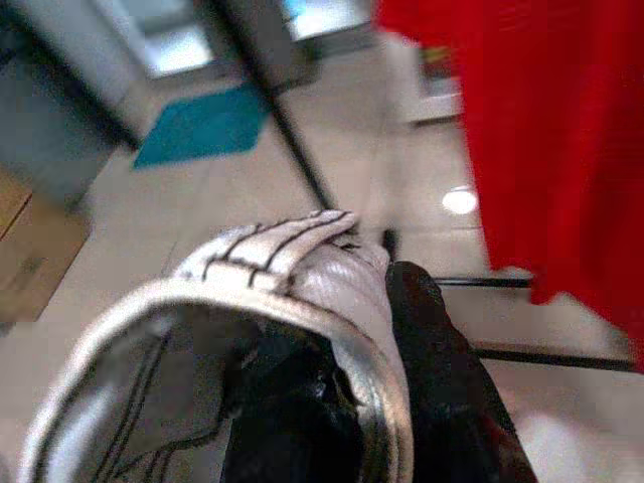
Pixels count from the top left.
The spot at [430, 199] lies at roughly 0.919 metres from the camera.
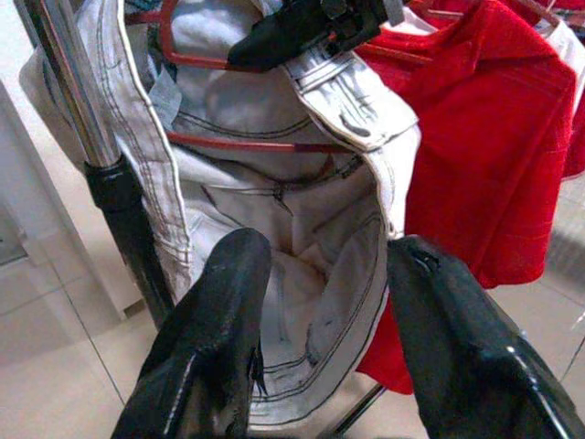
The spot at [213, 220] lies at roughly 0.415 metres from the camera.
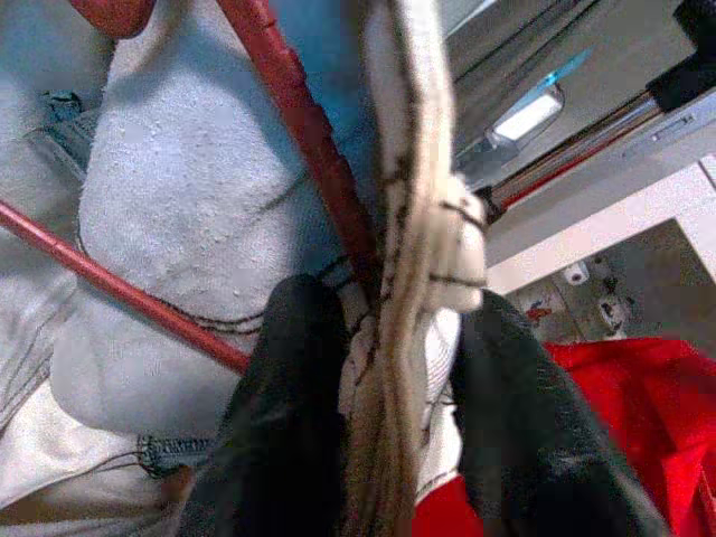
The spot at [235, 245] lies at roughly 0.097 metres from the camera.
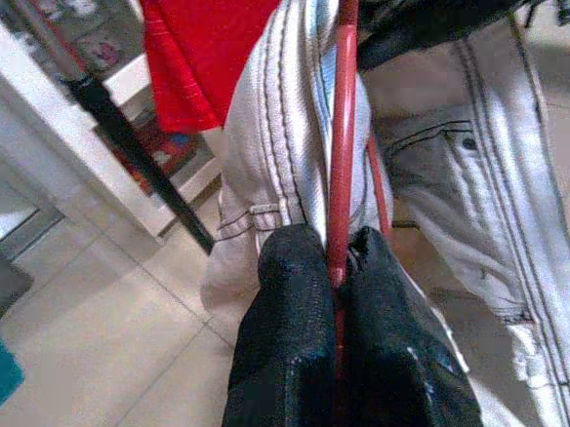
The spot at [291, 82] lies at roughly 0.102 metres from the camera.
